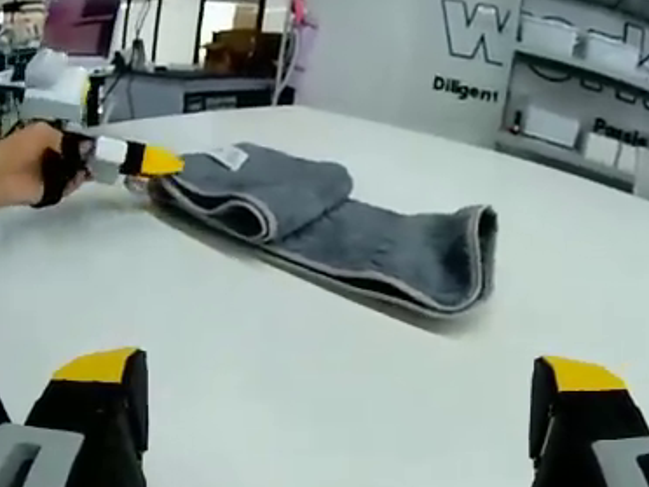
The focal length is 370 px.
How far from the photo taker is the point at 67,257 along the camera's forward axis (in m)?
0.266

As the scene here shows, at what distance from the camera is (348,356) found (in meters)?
0.232

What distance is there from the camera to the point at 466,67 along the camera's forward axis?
7.775 ft

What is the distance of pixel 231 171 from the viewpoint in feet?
1.264

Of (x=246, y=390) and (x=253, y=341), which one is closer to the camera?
(x=246, y=390)

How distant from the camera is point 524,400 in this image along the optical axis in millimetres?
201

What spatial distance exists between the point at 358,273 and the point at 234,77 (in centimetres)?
267.2

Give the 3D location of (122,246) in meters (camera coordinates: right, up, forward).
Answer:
(-0.182, -0.008, 0.300)

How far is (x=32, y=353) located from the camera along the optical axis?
0.558 feet

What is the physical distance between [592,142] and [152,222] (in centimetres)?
245.6

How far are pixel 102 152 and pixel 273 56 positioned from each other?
3.131 meters

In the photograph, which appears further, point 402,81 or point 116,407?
point 402,81

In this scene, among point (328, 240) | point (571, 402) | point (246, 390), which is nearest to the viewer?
point (571, 402)

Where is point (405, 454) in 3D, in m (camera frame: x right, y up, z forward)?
(0.041, -0.112, 0.167)

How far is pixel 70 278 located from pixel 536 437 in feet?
1.008

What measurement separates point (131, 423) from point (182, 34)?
5.198 metres

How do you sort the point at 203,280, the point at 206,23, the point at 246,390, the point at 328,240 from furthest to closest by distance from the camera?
the point at 206,23 → the point at 328,240 → the point at 203,280 → the point at 246,390

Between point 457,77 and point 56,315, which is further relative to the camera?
point 457,77

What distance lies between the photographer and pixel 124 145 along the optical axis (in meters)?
0.308

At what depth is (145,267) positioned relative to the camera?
28.1 cm

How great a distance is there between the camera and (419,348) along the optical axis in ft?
0.802

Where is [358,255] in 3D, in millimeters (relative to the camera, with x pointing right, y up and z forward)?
(29, -11, 320)

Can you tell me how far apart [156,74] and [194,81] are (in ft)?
0.961
